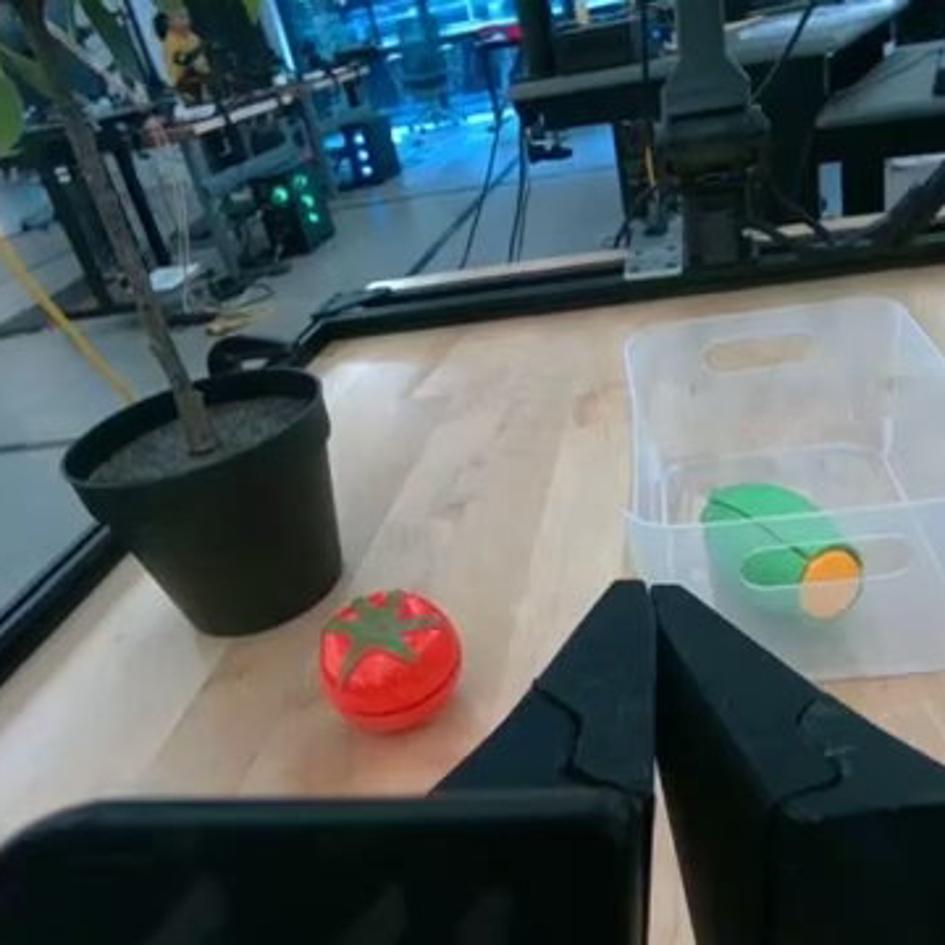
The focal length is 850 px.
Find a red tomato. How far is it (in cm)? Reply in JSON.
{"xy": [389, 639], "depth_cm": 32.3}
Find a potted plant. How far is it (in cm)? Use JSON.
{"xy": [195, 471], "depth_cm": 35.0}
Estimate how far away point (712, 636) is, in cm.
8.9
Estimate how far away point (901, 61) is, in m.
1.253
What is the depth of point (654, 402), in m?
0.467
